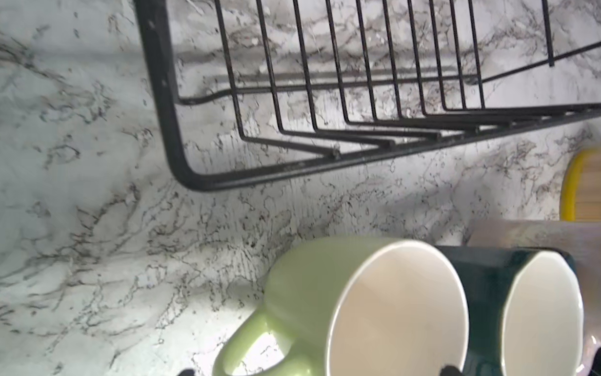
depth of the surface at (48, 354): 17cm
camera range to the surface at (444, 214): 30cm
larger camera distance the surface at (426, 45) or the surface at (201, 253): The surface at (426, 45)
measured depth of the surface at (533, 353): 19cm
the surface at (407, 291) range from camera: 18cm
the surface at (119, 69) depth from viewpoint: 18cm
